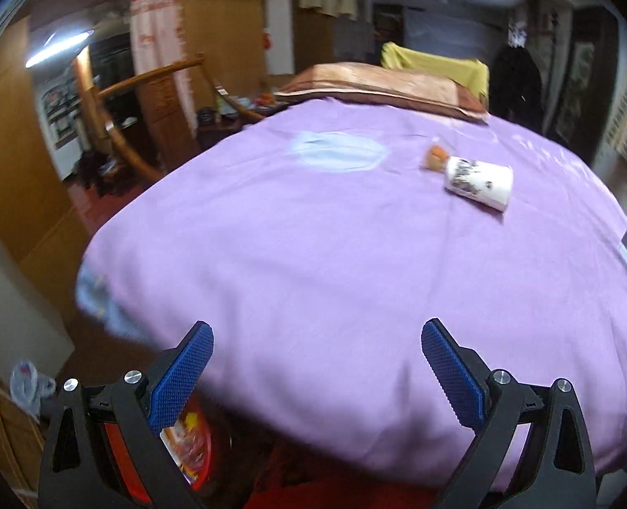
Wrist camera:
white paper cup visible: yes
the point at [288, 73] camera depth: 207.6 cm
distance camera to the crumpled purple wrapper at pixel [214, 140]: not in the image
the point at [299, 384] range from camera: 13.2 cm
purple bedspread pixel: [317, 254]
